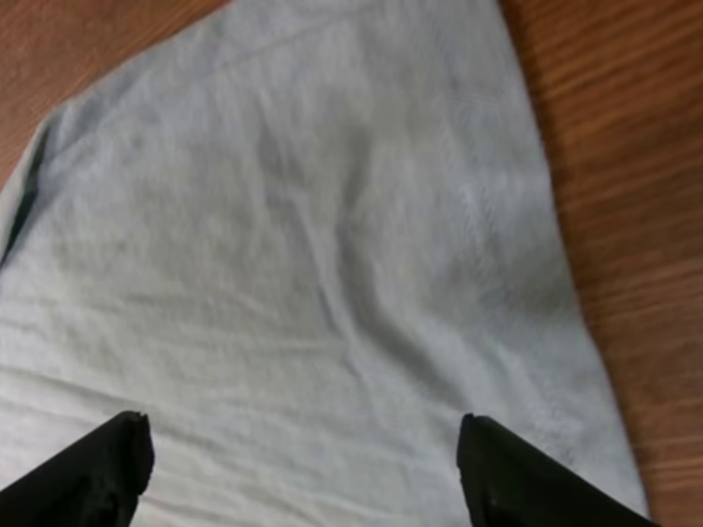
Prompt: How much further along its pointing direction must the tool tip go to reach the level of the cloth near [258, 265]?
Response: The cloth is 0.069 meters ahead.

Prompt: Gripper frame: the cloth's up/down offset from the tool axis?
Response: 0.005 meters up relative to the gripper axis.

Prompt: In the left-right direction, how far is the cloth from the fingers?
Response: 0.015 meters to the left, more or less.

